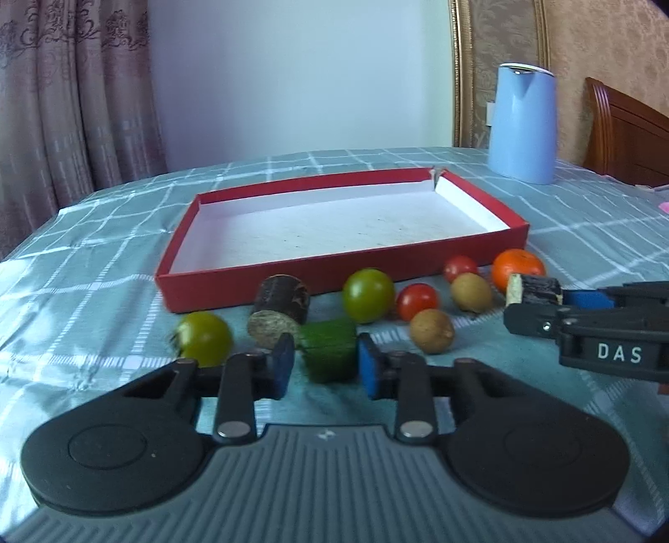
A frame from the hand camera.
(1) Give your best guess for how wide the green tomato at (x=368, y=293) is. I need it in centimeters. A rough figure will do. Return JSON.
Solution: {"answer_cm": 3}
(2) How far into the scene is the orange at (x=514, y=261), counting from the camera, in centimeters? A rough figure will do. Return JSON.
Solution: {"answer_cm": 20}
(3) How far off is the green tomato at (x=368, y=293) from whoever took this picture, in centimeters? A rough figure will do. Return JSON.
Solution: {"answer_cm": 19}
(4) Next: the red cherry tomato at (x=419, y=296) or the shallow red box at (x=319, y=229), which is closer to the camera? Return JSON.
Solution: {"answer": "red cherry tomato"}
